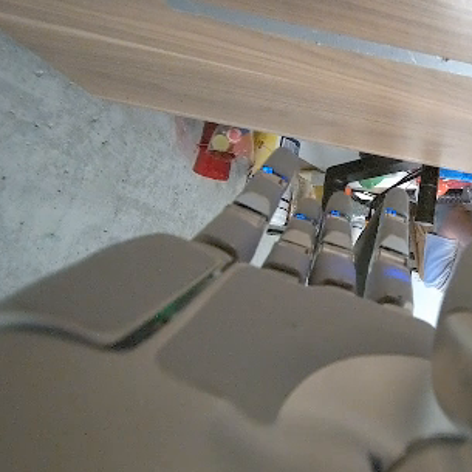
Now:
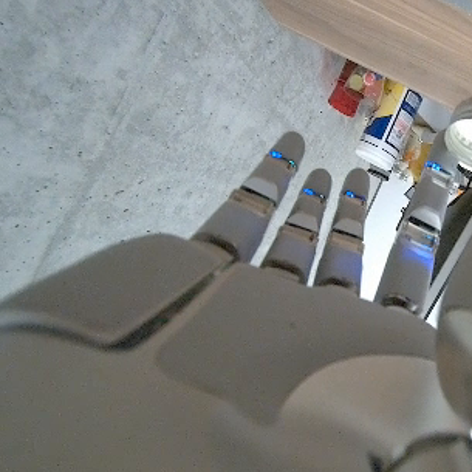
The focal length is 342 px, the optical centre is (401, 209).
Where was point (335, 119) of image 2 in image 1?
[208, 188]
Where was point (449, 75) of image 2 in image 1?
[310, 110]
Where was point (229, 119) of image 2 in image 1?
[54, 224]
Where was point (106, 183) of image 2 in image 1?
out of view
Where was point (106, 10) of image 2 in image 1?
out of view
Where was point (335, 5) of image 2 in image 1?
[157, 62]
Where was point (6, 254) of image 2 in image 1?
out of view
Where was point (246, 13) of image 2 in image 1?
[46, 92]
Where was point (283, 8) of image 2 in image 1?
[97, 78]
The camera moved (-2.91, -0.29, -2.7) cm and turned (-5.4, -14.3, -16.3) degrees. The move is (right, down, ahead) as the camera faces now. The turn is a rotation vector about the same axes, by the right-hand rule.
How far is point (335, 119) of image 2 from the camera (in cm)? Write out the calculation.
Same point in image 1: (208, 188)
Lens distortion: small, but non-square pixels can throw off triangulation
Depth ~ 105.7 cm
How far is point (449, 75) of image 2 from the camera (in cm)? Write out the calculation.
Same point in image 1: (310, 110)
Lens distortion: small, but non-square pixels can throw off triangulation
Depth ~ 46.0 cm
